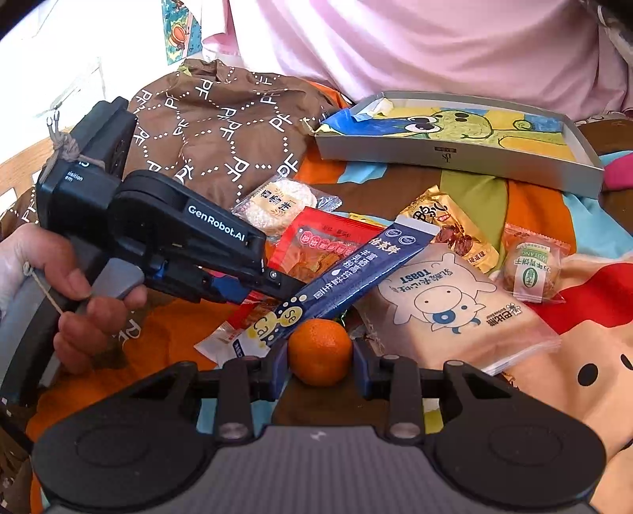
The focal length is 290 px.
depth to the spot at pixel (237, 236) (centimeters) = 14.2
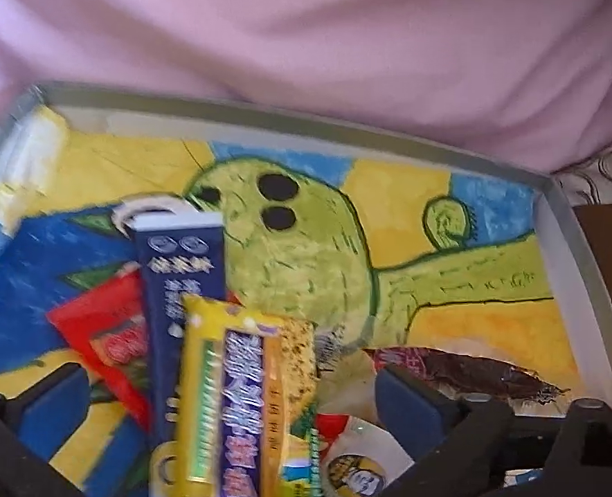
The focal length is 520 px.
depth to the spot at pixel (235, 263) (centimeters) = 26.4
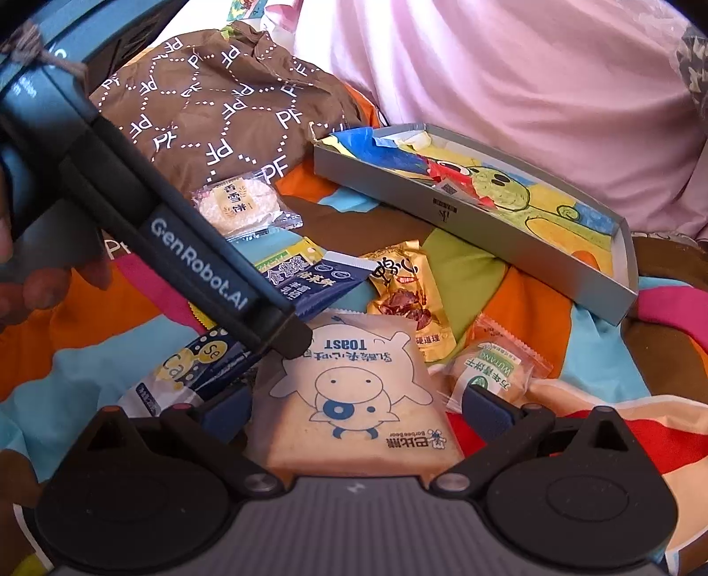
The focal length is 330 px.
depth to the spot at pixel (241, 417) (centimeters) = 11.2
